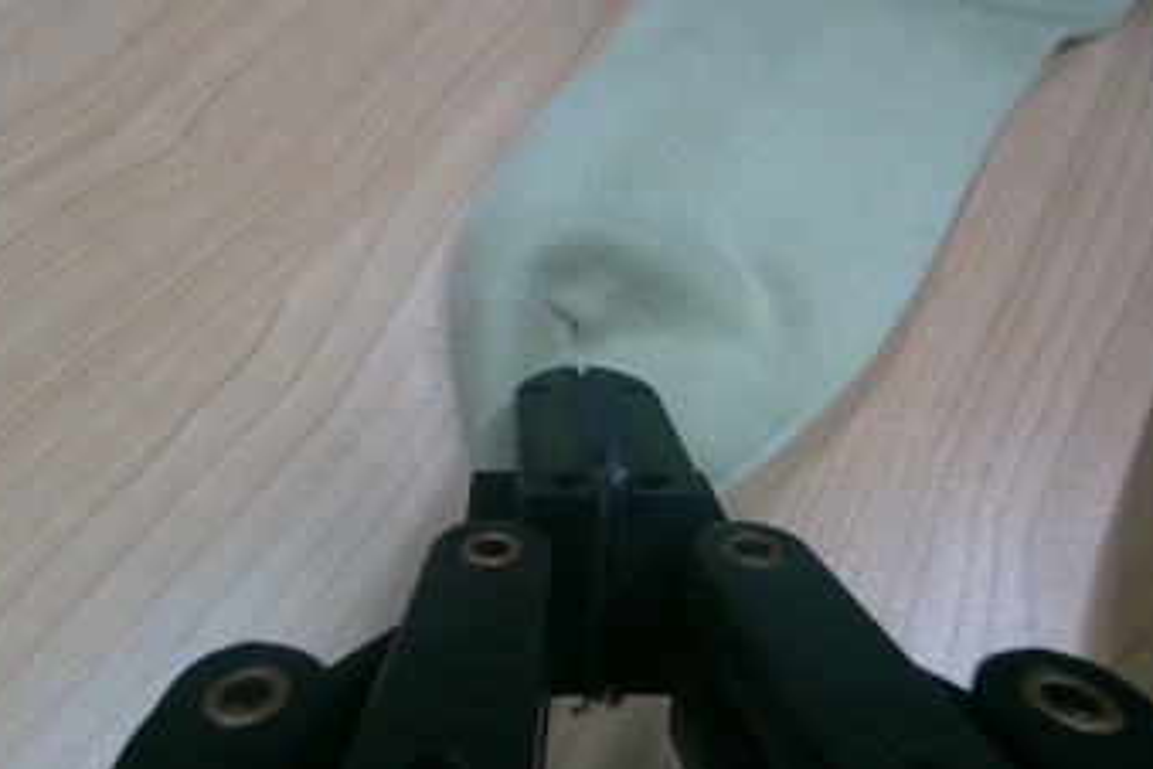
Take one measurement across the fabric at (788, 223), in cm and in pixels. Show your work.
Physical size ≈ 7.4 cm
Endpoints: (584, 72), (902, 307)
Size in the image = √((902 − 584)² + (307 − 72)²) = 395 px
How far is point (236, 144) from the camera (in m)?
0.15
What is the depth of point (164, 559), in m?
0.11
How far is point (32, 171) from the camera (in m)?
0.15
